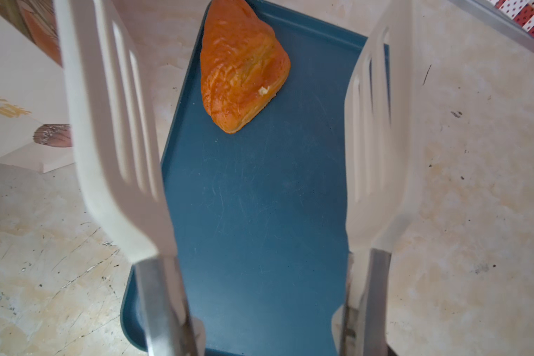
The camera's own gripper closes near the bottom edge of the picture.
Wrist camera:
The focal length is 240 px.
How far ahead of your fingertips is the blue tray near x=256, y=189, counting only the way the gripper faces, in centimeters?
Approximately 18.3 cm.

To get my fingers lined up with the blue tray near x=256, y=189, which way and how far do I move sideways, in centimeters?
1.6 cm left, roughly.

